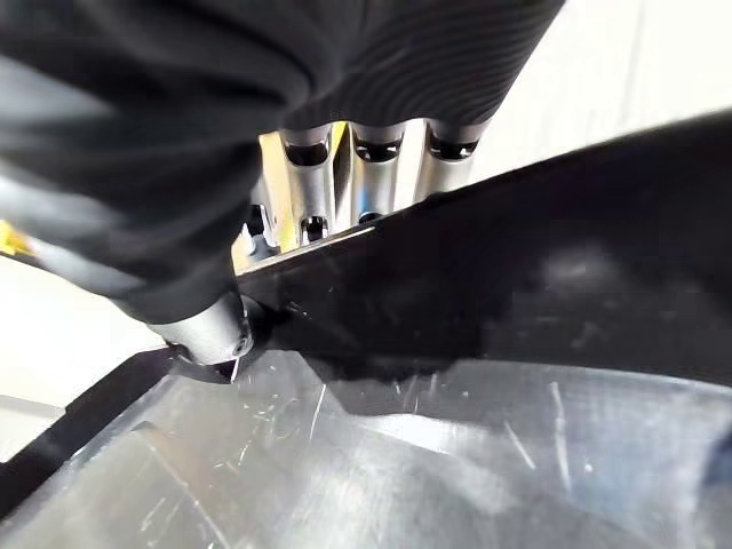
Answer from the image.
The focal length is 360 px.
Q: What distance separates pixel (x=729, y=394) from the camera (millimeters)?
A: 80 millimeters
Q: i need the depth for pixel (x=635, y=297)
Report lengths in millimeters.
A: 86 millimeters
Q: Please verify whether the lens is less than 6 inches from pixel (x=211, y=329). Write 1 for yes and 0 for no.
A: 1
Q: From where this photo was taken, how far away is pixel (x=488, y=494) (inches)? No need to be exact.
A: 4 inches
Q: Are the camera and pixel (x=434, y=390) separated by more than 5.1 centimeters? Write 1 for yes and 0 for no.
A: 1
